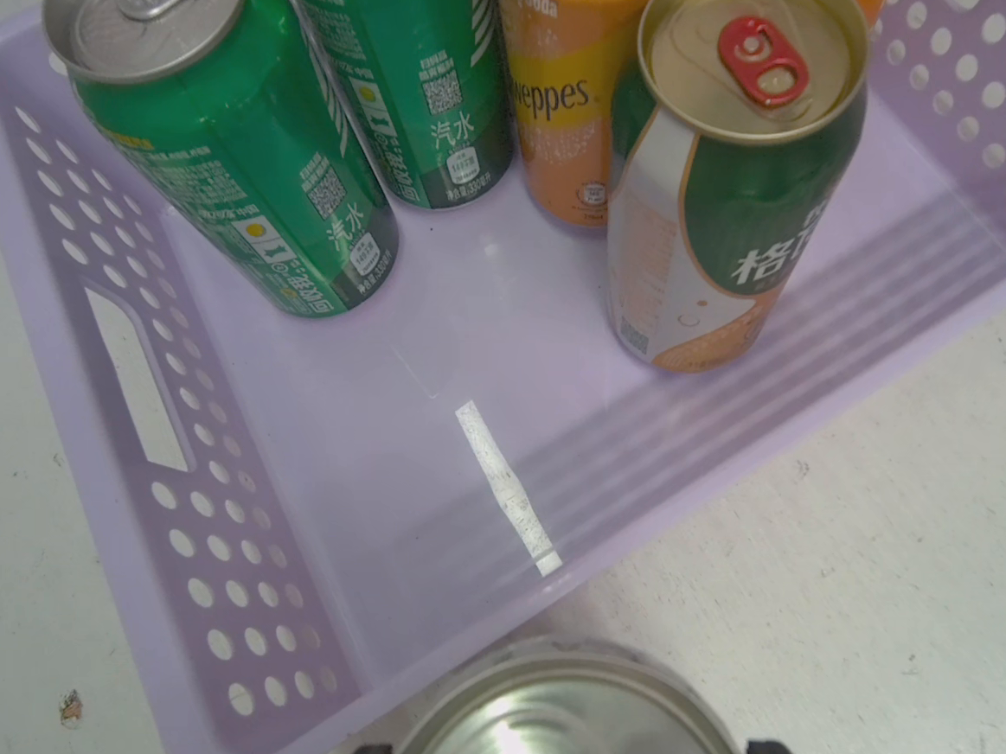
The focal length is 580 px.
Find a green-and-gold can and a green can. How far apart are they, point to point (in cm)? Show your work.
Green-and-gold can: at (743, 91), depth ~ 14.0 cm
Green can: at (172, 26), depth ~ 15.3 cm
Difference across the image ~ 14.8 cm
Depth difference = 15.3 - 14.0 = 1.3 cm
Straight-line distance = sqrt(difference across the image**2 + depth difference**2) = sqrt(14.8**2 + 1.3**2) = 14.9 cm
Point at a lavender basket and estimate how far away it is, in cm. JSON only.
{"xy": [362, 483], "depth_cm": 23.7}
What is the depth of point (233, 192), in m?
0.179
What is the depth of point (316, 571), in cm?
22.3
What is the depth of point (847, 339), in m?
0.240
